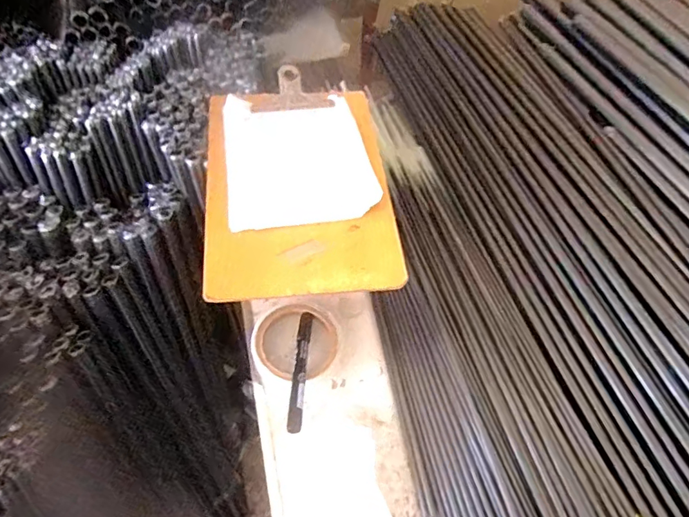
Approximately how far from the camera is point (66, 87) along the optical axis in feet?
2.367

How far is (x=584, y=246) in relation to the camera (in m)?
0.585

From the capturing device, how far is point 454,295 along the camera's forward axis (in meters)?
0.545

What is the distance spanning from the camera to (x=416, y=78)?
774 mm

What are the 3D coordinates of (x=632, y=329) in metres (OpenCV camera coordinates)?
(0.312, 0.078, 0.527)

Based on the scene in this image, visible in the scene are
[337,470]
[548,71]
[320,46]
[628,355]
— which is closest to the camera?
[337,470]

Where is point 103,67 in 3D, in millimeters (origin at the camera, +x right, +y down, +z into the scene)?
(-369, -291, 737)

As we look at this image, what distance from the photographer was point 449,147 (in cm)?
69.5

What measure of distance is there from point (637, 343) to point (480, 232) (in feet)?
0.699

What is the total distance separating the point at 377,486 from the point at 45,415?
385 mm

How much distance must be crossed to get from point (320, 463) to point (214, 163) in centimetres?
33.4

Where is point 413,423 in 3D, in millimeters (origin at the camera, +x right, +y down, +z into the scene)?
(71, 170, 494)

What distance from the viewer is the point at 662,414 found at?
478 millimetres

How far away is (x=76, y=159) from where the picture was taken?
0.683m

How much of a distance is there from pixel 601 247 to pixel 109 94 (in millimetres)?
707

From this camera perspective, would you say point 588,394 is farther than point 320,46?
No

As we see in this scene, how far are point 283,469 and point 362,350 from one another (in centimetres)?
14.8

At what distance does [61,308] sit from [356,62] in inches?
28.94

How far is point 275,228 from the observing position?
0.494 m

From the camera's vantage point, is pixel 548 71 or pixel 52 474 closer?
pixel 52 474

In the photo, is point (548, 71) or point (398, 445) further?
point (548, 71)

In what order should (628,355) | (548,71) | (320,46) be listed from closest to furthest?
(628,355) → (548,71) → (320,46)

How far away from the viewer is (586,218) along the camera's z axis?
609mm
